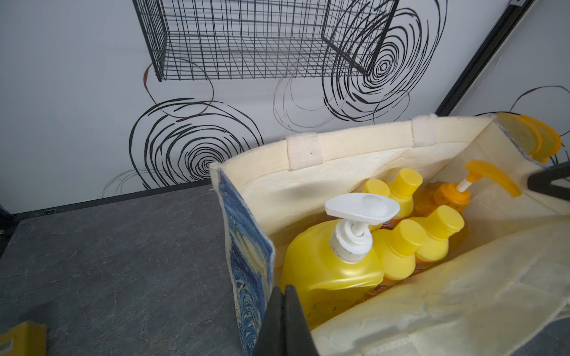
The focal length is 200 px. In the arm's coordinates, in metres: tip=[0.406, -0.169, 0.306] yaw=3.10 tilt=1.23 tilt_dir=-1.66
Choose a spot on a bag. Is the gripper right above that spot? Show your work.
Bag: pixel (473, 307)
Going straight down, the gripper lands at: (260, 355)
Error right in the image ≈ 0.178 m
Error up in the image ≈ 0.014 m
Image right, in the arm's axes = (cos(yaw), sin(yaw)) = (cos(3.10), sin(3.10)) = (-0.999, 0.042)
Image up, in the arm's axes = (-sin(yaw), cos(yaw)) = (-0.042, -0.999)
Move = error right * image right + error up * image up = 0.178 * (-0.999, 0.042) + 0.014 * (-0.042, -0.999) = (-0.178, -0.007) m
Goal = tip + move = (0.406, -0.169) + (-0.178, -0.007) = (0.228, -0.176) m
Length of the move = sqrt((-0.178)^2 + (-0.007)^2) = 0.178 m
Lined up (within 0.02 m)? 0.178 >= 0.02, so no
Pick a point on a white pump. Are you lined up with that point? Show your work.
White pump: pixel (363, 209)
Going straight down, the gripper lands at: (260, 355)
Error right in the image ≈ 0.062 m
Error up in the image ≈ 0.058 m
Image right, in the arm's axes = (cos(yaw), sin(yaw)) = (cos(3.10), sin(3.10)) = (-0.999, 0.042)
Image up, in the arm's axes = (-sin(yaw), cos(yaw)) = (-0.042, -0.999)
Move = error right * image right + error up * image up = 0.062 * (-0.999, 0.042) + 0.058 * (-0.042, -0.999) = (-0.064, -0.055) m
Goal = tip + move = (0.406, -0.169) + (-0.064, -0.055) = (0.342, -0.224) m
Length of the move = sqrt((-0.064)^2 + (-0.055)^2) = 0.084 m
Lined up (within 0.02 m)? 0.084 >= 0.02, so no
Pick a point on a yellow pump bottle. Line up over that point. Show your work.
Yellow pump bottle: pixel (440, 193)
Going straight down, the gripper lands at: (260, 355)
Error right in the image ≈ 0.218 m
Error up in the image ≈ 0.139 m
Image right, in the arm's axes = (cos(yaw), sin(yaw)) = (cos(3.10), sin(3.10)) = (-0.999, 0.042)
Image up, in the arm's axes = (-sin(yaw), cos(yaw)) = (-0.042, -0.999)
Move = error right * image right + error up * image up = 0.218 * (-0.999, 0.042) + 0.139 * (-0.042, -0.999) = (-0.224, -0.130) m
Goal = tip + move = (0.406, -0.169) + (-0.224, -0.130) = (0.182, -0.299) m
Length of the move = sqrt((-0.224)^2 + (-0.130)^2) = 0.259 m
Lined up already (within 0.02 m)? 0.259 >= 0.02, so no
